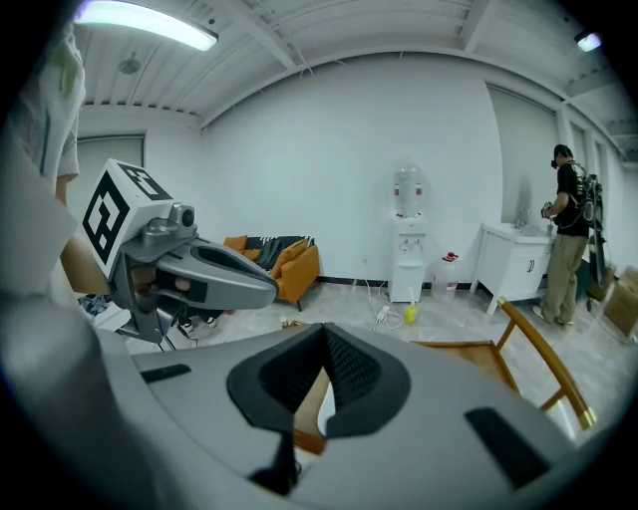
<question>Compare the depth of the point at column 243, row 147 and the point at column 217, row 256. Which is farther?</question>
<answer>the point at column 243, row 147</answer>
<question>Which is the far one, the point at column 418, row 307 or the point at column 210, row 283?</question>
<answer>the point at column 418, row 307</answer>
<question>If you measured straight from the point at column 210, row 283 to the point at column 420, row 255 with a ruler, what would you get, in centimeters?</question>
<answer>149 cm</answer>
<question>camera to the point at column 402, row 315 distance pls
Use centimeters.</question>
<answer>125 cm</answer>
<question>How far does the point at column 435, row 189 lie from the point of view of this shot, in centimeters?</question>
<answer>120 cm</answer>
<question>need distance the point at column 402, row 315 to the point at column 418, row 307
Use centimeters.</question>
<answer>22 cm</answer>
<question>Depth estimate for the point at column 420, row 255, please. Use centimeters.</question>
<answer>123 cm</answer>
